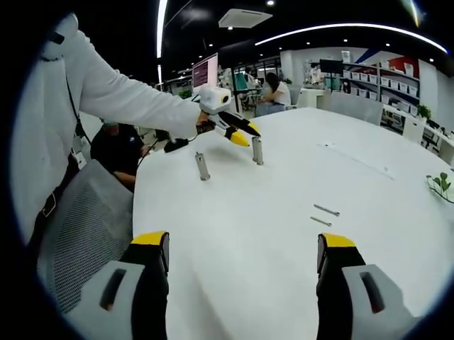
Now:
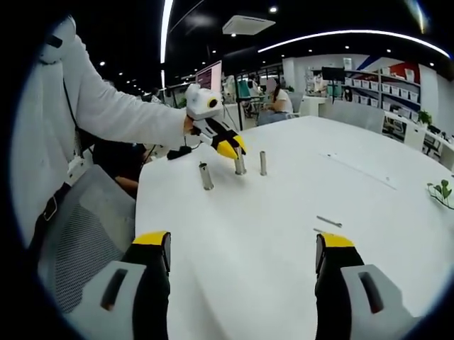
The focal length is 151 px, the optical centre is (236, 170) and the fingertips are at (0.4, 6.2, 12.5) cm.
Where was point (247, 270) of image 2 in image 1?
[245, 264]
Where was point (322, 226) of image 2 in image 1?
[320, 215]
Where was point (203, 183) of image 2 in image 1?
[200, 174]
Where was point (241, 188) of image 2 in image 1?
[238, 177]
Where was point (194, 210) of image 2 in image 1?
[190, 202]
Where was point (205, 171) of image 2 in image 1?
[201, 161]
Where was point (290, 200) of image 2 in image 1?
[287, 189]
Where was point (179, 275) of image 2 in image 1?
[177, 271]
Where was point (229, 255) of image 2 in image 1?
[227, 248]
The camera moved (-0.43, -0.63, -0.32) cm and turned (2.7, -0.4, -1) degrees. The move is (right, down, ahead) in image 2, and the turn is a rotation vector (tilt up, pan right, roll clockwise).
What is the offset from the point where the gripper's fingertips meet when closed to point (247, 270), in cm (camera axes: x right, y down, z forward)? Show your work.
In image 1: (245, 264)
Lens distortion: too large to triangulate
Depth ≈ 17.6 cm
Right of the camera ≈ 1.5 cm
Down from the camera ≈ 14.0 cm
From the fingertips = (right, down, depth) − fingertips = (1.5, 14.0, 17.6) − (0.4, 6.2, 12.5) = (1.1, 7.8, 5.1) cm
If I closed now, would that point be between the fingertips? no
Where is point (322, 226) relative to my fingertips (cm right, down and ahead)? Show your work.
In image 1: (320, 215)
Lens distortion: too large to triangulate
Depth ≈ 21.6 cm
Right of the camera ≈ 15.0 cm
Down from the camera ≈ 9.7 cm
From the fingertips = (right, down, depth) − fingertips = (15.0, 9.7, 21.6) − (0.4, 6.2, 12.5) = (14.6, 3.5, 9.1) cm
If I closed now, would that point be between the fingertips? no
